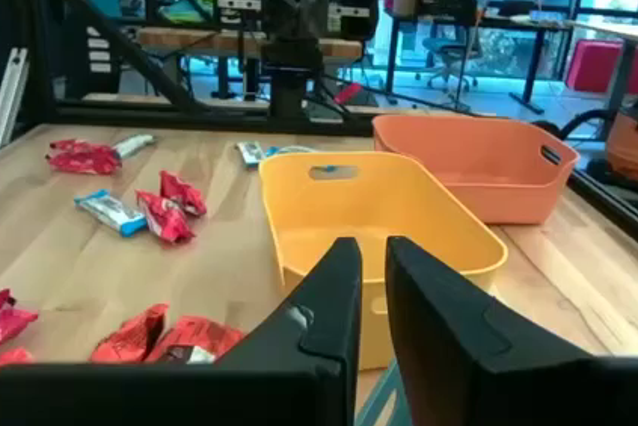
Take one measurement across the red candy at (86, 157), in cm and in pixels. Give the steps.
Actual size ≈ 7.5 cm
Endpoints: (57, 153), (119, 162)
Size in pixels = √((119 - 57)² + (162 - 153)²) = 63 px
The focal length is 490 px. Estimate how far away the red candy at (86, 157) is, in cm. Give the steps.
Distance from the camera = focal length · actual size / size in pixels = 490 · 7.5 / 63 = 58.3 cm
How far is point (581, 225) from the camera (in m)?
0.499
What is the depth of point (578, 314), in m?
0.369
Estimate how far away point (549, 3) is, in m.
3.608
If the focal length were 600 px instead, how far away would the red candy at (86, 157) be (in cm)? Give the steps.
Distance from the camera = focal length · actual size / size in pixels = 600 · 7.5 / 63 = 71.4 cm
